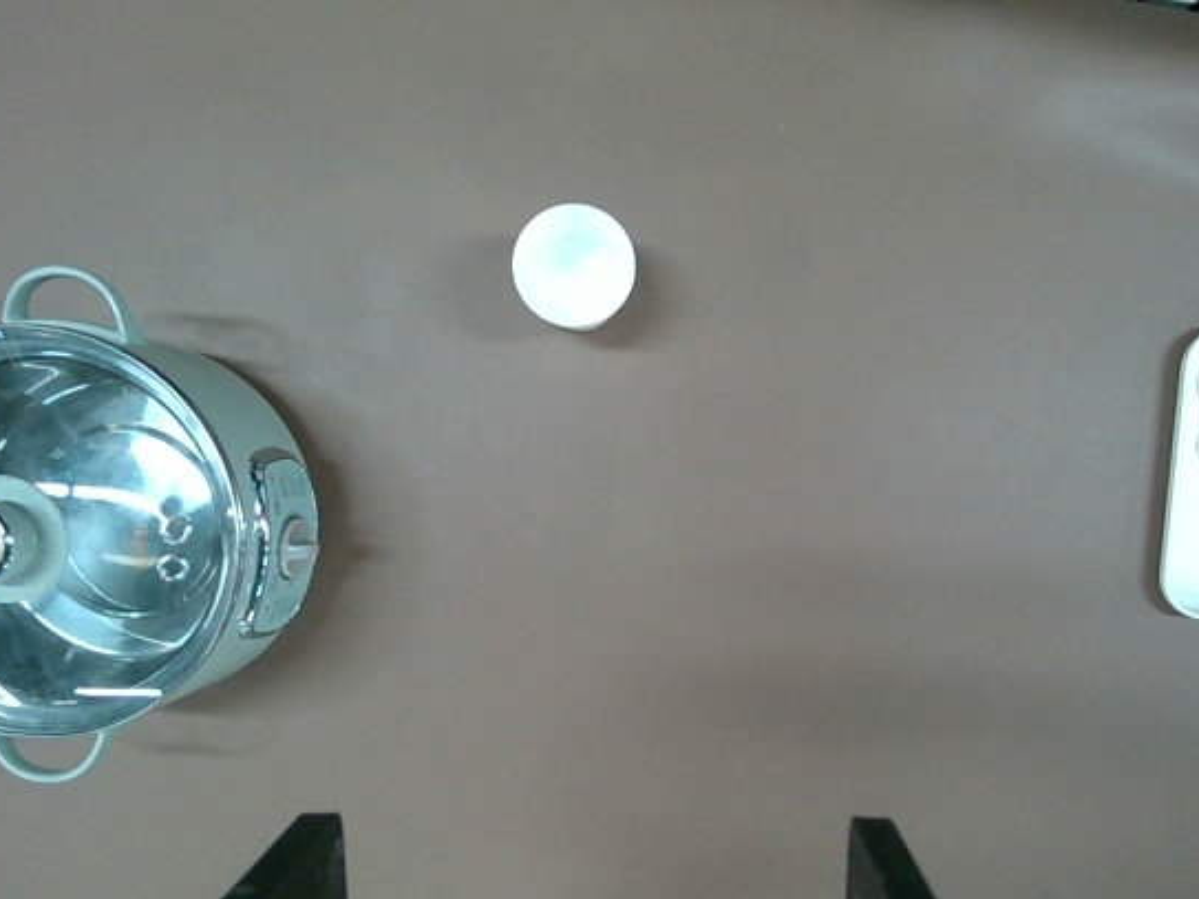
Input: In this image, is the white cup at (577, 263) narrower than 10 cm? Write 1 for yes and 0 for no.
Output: 1
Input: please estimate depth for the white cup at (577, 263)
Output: 54.5 cm.
